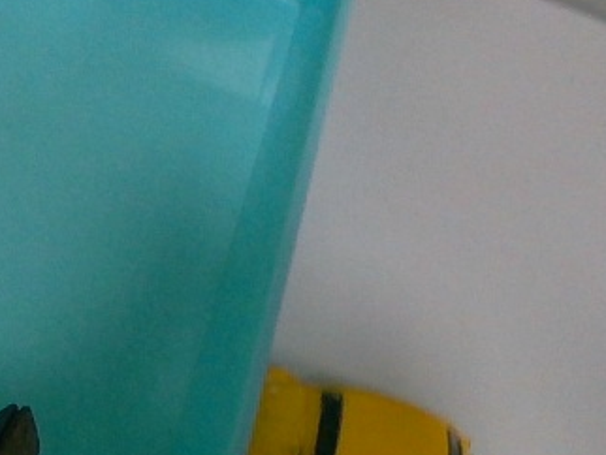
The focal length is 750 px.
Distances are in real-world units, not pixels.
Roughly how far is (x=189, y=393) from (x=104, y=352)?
36 mm

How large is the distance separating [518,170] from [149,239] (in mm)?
208

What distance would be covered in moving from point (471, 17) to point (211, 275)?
0.832 feet

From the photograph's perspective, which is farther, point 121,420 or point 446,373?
point 446,373

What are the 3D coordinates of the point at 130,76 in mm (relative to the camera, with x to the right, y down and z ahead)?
(-83, -73, 360)

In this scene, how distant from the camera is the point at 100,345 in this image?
0.934ft

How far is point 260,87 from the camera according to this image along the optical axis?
0.382 m

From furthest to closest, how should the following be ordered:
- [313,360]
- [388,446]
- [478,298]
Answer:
1. [478,298]
2. [313,360]
3. [388,446]

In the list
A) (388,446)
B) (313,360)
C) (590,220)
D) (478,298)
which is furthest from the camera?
(590,220)

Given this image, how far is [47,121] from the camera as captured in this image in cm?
33.1

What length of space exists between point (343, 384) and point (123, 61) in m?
0.187

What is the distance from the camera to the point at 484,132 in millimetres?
419

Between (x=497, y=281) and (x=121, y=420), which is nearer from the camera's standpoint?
(x=121, y=420)

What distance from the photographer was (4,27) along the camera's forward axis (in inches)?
13.83

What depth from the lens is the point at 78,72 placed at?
351 mm

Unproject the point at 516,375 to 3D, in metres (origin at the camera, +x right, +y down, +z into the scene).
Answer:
(0.096, 0.067, 0.342)

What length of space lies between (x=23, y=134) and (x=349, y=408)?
0.603ft

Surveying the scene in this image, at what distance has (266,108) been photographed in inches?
14.79

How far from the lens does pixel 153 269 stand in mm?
309

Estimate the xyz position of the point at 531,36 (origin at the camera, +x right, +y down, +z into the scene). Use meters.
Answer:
(0.141, -0.118, 0.476)

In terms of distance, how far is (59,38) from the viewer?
0.358 m

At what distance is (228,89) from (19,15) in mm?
106

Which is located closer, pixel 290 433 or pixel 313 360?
pixel 290 433
